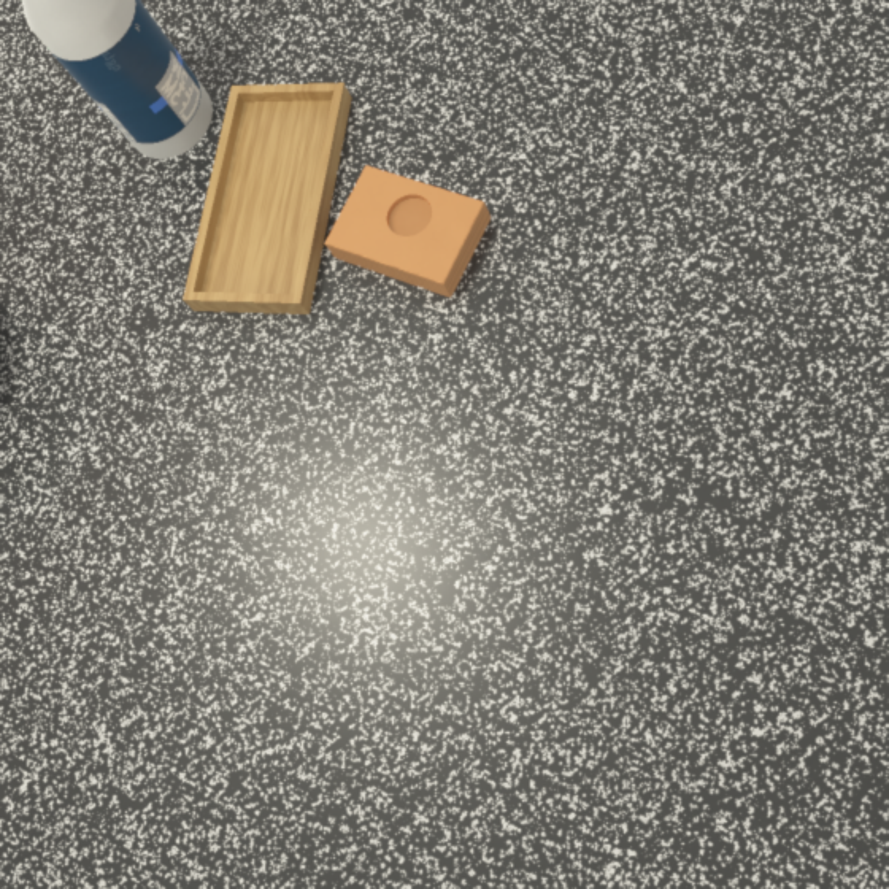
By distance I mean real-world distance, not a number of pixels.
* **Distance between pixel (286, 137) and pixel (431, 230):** 10.9 centimetres
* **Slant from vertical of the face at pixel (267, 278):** 90 degrees
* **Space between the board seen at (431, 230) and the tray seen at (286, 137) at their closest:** 0.8 centimetres
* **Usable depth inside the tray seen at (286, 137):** 0.8 centimetres
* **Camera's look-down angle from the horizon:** 66 degrees
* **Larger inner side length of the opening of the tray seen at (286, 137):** 11.5 centimetres
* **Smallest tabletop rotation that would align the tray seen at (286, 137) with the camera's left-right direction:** 81 degrees
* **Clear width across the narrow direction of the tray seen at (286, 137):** 5.4 centimetres
